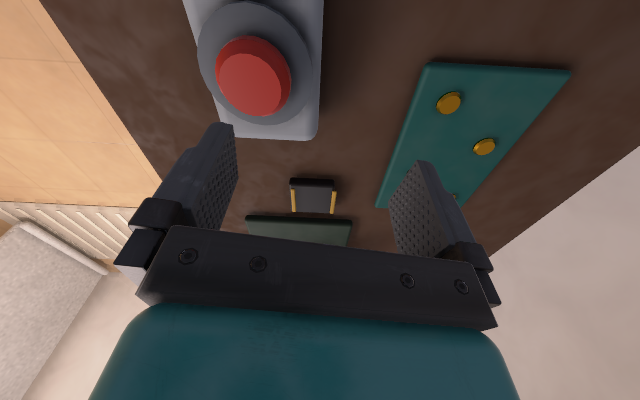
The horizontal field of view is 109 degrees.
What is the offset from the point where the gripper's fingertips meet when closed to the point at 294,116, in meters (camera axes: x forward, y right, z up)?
(0.056, -0.022, 0.051)

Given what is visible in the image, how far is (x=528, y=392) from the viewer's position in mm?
1156

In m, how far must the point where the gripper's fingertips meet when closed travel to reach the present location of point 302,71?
0.078

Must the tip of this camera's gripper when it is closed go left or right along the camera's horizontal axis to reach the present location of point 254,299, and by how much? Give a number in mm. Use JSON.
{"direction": "left", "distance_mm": 17}

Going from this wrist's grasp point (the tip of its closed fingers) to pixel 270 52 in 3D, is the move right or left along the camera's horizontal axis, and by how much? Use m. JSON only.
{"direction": "left", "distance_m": 0.032}

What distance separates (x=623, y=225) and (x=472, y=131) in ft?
3.694

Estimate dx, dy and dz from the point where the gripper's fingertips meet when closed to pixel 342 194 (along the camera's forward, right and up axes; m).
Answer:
(0.207, 0.032, -0.009)

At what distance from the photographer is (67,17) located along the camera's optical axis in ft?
0.601

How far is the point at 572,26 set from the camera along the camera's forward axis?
0.588 ft

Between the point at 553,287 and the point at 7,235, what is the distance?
3.532 metres

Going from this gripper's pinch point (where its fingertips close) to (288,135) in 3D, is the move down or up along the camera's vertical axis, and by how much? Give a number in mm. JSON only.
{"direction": "up", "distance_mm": 42}

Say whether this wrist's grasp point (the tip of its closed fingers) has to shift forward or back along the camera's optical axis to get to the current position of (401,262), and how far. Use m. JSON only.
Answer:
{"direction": "back", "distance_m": 0.059}

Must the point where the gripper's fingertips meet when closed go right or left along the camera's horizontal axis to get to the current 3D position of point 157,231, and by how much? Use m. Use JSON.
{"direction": "left", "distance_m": 0.050}

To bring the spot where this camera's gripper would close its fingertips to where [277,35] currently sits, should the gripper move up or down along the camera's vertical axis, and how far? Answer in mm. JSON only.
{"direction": "up", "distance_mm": 85}

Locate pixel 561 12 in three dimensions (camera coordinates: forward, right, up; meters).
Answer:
(0.173, 0.183, 0.142)

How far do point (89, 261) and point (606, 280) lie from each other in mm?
3750

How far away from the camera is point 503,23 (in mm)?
179

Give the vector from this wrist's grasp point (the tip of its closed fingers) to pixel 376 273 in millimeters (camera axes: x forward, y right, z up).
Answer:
(-64, 15, -39)

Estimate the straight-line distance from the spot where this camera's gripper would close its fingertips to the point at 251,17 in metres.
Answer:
0.101

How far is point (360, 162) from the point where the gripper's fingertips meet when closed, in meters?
0.170
